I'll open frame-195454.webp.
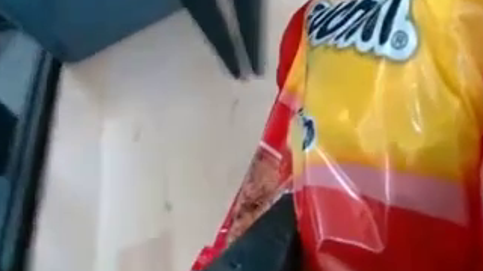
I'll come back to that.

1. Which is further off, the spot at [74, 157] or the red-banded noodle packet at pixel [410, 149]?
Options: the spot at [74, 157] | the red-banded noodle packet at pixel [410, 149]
the spot at [74, 157]
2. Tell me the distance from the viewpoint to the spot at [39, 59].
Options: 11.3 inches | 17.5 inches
17.5 inches
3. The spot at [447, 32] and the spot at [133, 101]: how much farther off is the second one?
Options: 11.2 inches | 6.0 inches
11.2 inches
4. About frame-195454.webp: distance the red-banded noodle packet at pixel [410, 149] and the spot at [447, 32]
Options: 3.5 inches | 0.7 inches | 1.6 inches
0.7 inches
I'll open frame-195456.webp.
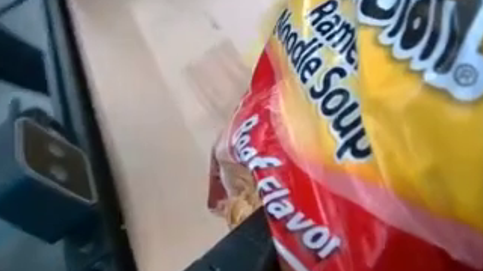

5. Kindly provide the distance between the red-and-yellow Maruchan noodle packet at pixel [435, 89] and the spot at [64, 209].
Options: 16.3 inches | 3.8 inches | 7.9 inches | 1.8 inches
7.9 inches
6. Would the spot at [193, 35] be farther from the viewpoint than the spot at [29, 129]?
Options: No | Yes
Yes
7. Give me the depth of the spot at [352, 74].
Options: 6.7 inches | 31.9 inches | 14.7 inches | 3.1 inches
3.1 inches
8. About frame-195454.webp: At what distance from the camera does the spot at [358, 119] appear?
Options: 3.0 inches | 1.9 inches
3.0 inches
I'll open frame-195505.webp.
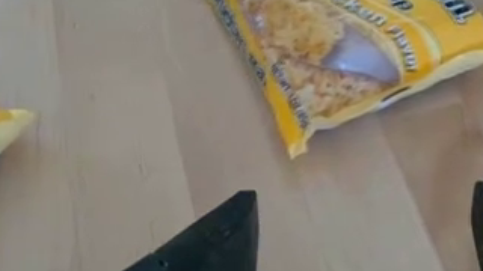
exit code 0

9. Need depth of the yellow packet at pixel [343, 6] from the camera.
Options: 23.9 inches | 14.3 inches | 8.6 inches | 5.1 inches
8.6 inches
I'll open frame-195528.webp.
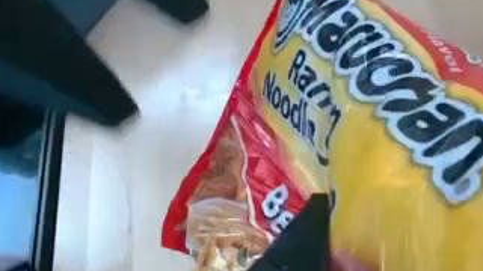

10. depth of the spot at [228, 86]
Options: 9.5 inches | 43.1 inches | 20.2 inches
9.5 inches
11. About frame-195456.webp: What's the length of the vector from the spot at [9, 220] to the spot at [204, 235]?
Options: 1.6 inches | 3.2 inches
3.2 inches
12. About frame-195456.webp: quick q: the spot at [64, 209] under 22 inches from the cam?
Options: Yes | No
Yes
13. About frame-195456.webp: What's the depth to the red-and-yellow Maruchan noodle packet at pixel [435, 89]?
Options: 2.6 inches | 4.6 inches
2.6 inches
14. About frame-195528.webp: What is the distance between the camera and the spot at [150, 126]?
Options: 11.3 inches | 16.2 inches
11.3 inches
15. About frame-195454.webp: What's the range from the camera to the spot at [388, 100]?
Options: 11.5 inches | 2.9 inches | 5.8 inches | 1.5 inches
2.9 inches
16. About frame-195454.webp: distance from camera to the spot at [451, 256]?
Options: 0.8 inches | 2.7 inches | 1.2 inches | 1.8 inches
2.7 inches
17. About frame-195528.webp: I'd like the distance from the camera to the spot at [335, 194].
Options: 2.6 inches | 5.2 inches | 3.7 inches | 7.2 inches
3.7 inches
